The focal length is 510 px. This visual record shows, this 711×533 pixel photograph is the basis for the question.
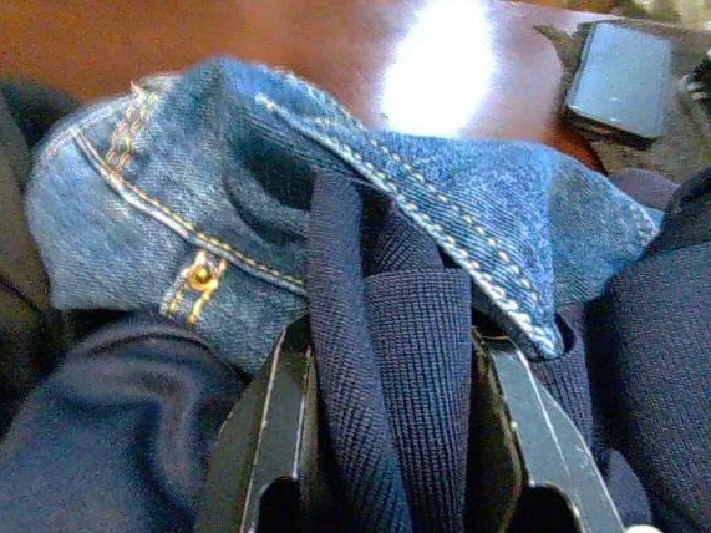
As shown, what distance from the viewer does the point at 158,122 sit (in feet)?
0.405

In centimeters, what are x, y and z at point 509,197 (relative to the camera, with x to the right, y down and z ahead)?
(3.0, -1.4, 9.9)

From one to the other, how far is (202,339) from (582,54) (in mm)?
480

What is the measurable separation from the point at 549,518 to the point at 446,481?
1.5 cm

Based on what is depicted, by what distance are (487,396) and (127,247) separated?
3.55 inches

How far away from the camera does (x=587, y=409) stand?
8.1cm

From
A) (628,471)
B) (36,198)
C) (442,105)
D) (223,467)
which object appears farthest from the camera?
(442,105)

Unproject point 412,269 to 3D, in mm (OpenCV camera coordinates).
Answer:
(10, 1, 87)

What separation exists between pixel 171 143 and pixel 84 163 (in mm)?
25

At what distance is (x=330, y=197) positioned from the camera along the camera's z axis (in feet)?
0.304

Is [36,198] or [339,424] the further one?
[36,198]

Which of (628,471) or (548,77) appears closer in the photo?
(628,471)

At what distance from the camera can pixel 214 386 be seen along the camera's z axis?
110 mm

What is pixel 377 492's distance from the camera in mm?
68

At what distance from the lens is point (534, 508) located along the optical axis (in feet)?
0.212

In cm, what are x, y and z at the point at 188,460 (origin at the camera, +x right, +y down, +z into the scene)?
(-3.1, 3.6, 9.5)

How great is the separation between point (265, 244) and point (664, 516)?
92 mm

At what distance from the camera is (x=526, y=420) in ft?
0.229

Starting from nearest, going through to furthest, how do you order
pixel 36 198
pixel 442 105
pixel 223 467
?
pixel 223 467, pixel 36 198, pixel 442 105

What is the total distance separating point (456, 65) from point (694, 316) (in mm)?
383

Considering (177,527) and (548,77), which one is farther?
(548,77)

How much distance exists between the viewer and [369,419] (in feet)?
0.234

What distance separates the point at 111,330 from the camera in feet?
0.379
